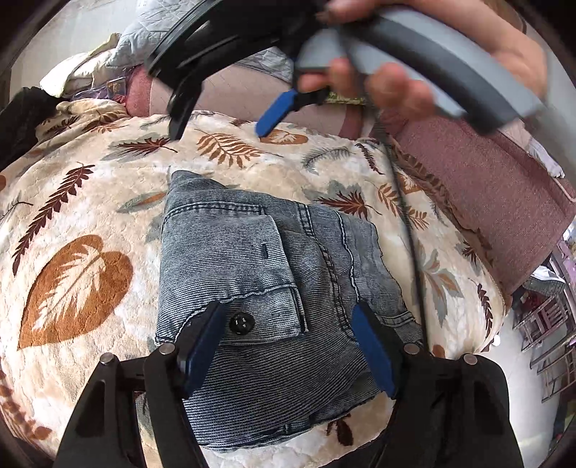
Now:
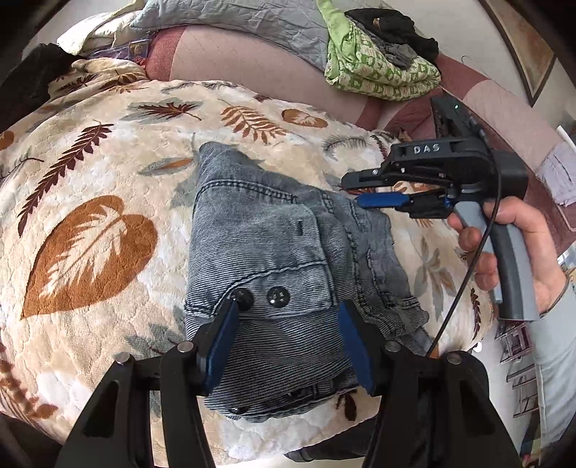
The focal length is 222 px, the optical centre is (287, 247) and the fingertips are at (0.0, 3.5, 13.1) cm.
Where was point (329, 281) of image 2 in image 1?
[299, 305]
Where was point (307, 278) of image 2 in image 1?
[273, 303]
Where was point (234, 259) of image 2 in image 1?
[193, 287]
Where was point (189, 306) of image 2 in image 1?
[158, 338]
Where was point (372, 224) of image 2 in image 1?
[356, 237]
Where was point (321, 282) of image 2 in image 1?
[289, 306]
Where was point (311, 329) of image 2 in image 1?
[279, 359]
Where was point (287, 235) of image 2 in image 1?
[251, 259]
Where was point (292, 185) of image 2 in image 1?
[261, 198]
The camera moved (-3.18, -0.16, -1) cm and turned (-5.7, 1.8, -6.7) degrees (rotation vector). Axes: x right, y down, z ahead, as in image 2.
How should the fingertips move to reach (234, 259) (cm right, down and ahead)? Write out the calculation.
Match in image 1: (193, 287)
Lens distortion: too large to triangulate
Estimated depth ≈ 13.5 cm
Right of the camera = (x - centre x) * depth / focal length = (234 - 287) * 13.5 / 222 = -3.2 cm
Down from the camera = (y - centre y) * depth / focal length = (259 - 247) * 13.5 / 222 = 0.7 cm
From the fingertips = (right, down, depth) - fingertips = (-3.2, 0.7, 13.5) - (0.0, 3.5, 13.1) = (-3.2, -2.8, 0.4) cm
Is that point where the fingertips would close? no
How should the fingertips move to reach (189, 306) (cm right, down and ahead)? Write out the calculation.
Match in image 1: (158, 338)
Lens distortion: too large to triangulate
Estimated depth ≈ 12.4 cm
Right of the camera ≈ -6.0 cm
Down from the camera ≈ 3.6 cm
From the fingertips = (right, down, depth) - fingertips = (-6.0, 3.6, 12.4) - (0.0, 3.5, 13.1) = (-6.0, 0.1, -0.7) cm
Is that point where the fingertips would close? no
